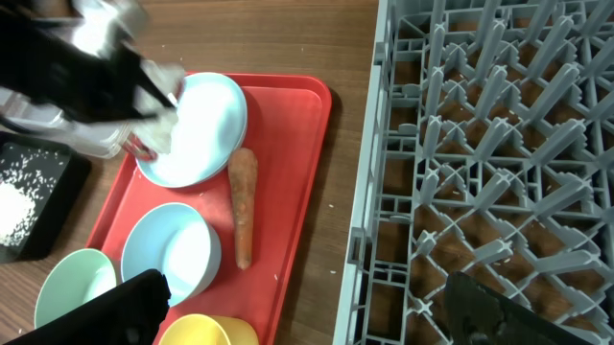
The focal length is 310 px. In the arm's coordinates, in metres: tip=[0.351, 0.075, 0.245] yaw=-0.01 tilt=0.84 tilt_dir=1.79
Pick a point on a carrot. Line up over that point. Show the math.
Carrot: pixel (242, 162)
Going straight down, the gripper lands at: (354, 293)
Error right in the picture ≈ -0.133 m
Error up in the picture ≈ 0.148 m
Picture right, in the arm's axes = (cos(yaw), sin(yaw)) = (cos(-0.01), sin(-0.01)) = (1.000, -0.010)
Picture up, in the arm's axes = (-sin(yaw), cos(yaw)) = (0.010, 1.000)
Move = error right × picture right + error up × picture up = -0.133 × (1.000, -0.010) + 0.148 × (0.010, 1.000) = (-0.132, 0.149) m
Target = tip + move = (0.351, 0.075) + (-0.132, 0.149) = (0.219, 0.224) m
Length of the move = √((-0.132)² + 0.149²) = 0.199 m
Lined up already (within 0.02 m)? 0.199 ≥ 0.02, so no
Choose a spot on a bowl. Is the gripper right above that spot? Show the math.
Bowl: pixel (174, 245)
Going straight down, the gripper lands at: (354, 293)
Error right in the picture ≈ -0.237 m
Error up in the picture ≈ 0.056 m
Picture right, in the arm's axes = (cos(yaw), sin(yaw)) = (cos(-0.01), sin(-0.01)) = (1.000, -0.010)
Picture up, in the arm's axes = (-sin(yaw), cos(yaw)) = (0.010, 1.000)
Move = error right × picture right + error up × picture up = -0.237 × (1.000, -0.010) + 0.056 × (0.010, 1.000) = (-0.236, 0.058) m
Target = tip + move = (0.351, 0.075) + (-0.236, 0.058) = (0.115, 0.133) m
Length of the move = √((-0.236)² + 0.058²) = 0.243 m
Lined up (within 0.02 m)? 0.243 ≥ 0.02, so no
